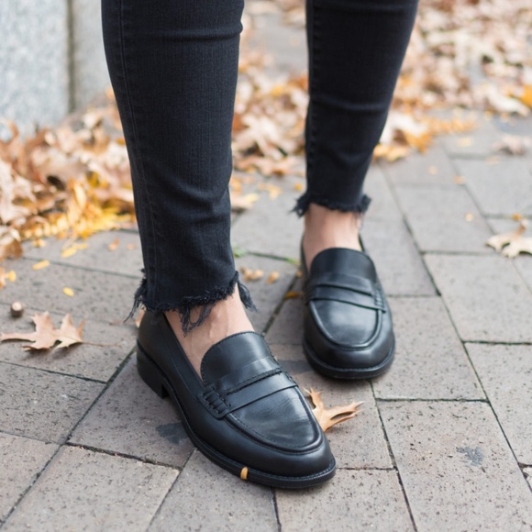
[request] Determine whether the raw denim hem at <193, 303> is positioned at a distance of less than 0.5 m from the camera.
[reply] Nope
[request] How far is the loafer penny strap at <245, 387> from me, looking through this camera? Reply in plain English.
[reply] The scene depth at the loafer penny strap at <245, 387> is 1.013 m.
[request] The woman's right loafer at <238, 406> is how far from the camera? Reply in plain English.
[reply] The range from the camera to the woman's right loafer at <238, 406> is 1.004 m.
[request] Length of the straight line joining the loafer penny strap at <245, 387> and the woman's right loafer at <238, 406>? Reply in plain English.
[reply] Taking depth into account, the loafer penny strap at <245, 387> and the woman's right loafer at <238, 406> are 0.020 m apart.
